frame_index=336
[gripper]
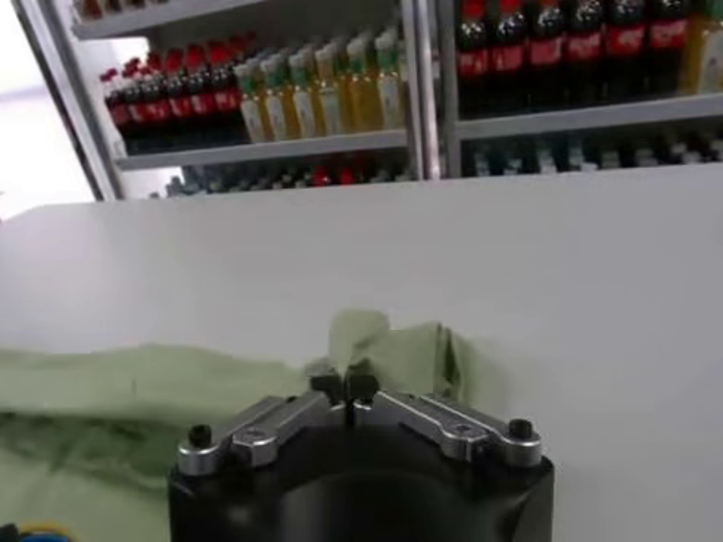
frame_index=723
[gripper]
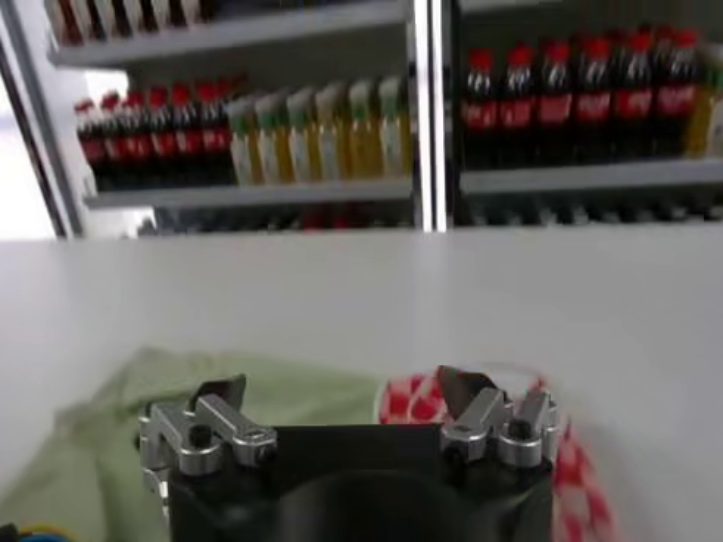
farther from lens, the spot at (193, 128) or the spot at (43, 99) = the spot at (43, 99)
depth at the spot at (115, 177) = 991 mm
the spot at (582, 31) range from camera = 917 mm
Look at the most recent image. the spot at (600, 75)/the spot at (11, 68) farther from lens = the spot at (11, 68)
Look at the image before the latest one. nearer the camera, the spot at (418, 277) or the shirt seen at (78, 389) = the shirt seen at (78, 389)
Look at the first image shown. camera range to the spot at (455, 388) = 311 mm
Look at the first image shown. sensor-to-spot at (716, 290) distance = 375 mm
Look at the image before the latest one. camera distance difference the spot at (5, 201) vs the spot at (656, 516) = 2273 mm
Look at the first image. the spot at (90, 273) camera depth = 580 mm
